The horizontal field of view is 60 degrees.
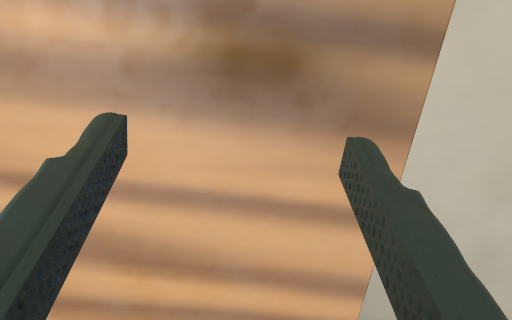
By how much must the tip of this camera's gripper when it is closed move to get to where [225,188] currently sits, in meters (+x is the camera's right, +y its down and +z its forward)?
(-0.014, 0.026, 0.147)

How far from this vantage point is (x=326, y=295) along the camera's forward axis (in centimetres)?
36.5

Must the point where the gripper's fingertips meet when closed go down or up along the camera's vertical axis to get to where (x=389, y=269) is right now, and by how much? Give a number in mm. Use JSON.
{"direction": "down", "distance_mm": 34}

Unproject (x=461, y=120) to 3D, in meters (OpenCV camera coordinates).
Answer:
(0.522, -0.100, 1.130)

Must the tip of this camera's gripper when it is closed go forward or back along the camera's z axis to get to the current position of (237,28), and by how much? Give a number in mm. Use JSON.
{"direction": "forward", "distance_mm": 97}

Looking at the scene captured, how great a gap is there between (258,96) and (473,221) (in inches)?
46.91

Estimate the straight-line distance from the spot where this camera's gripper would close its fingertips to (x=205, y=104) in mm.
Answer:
124

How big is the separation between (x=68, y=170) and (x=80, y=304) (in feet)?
0.93

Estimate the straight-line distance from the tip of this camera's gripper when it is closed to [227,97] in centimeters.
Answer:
12.2

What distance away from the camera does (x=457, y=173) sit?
1.20 meters

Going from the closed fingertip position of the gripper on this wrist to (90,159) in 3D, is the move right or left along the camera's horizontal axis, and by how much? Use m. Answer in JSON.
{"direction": "left", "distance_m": 0.041}

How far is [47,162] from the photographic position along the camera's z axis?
0.403ft

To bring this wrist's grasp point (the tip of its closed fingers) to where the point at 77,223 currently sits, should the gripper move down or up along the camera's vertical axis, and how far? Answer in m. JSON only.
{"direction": "down", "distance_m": 0.021}

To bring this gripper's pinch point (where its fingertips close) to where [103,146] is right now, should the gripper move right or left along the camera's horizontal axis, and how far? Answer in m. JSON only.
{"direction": "left", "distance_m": 0.040}

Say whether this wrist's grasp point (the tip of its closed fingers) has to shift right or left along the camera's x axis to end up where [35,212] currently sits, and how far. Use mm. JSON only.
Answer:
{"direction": "left", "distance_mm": 43}

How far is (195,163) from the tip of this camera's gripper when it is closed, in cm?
14.2

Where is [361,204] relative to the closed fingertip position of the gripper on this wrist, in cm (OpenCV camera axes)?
(4.1, 2.0, -2.6)

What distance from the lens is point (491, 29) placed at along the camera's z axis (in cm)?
102.7

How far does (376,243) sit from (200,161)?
19.3cm

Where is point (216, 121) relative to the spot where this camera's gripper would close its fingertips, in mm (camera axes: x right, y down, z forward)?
(-19, -20, 124)
